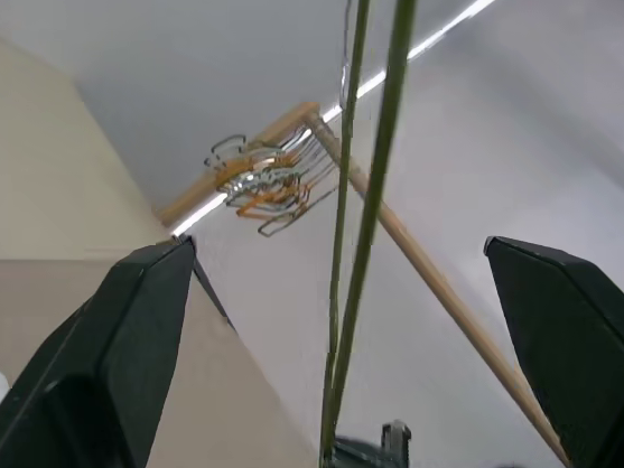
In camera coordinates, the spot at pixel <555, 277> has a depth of 8.1 centimetres.
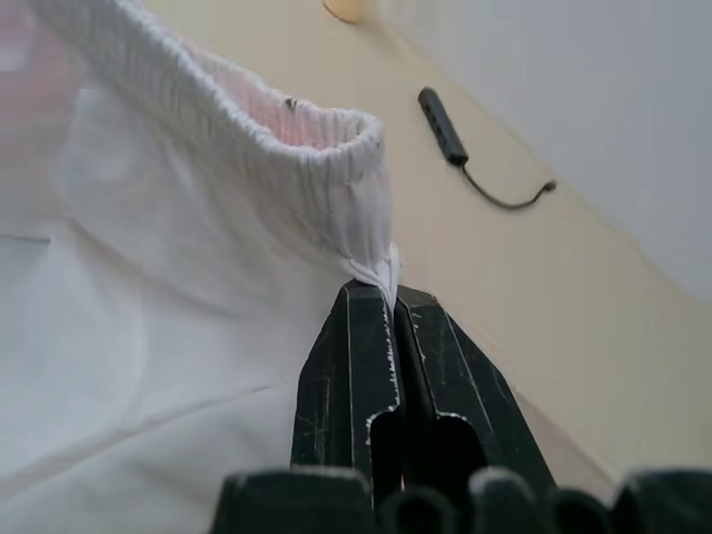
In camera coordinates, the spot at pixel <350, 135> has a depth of 8.2 centimetres.
